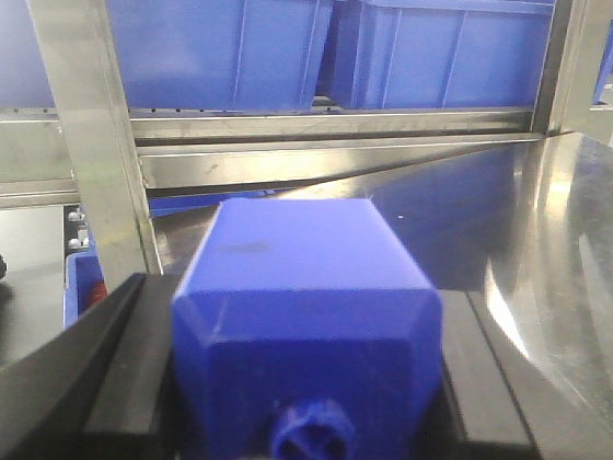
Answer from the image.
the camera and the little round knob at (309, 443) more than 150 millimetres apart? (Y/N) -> N
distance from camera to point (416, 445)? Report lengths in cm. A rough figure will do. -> approx. 9 centimetres
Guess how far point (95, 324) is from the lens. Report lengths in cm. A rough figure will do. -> approx. 9 centimetres
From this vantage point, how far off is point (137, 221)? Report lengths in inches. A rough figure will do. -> approx. 23 inches
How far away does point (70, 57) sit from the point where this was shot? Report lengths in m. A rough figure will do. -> approx. 0.48 metres
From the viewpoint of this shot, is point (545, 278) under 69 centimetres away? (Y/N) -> Y
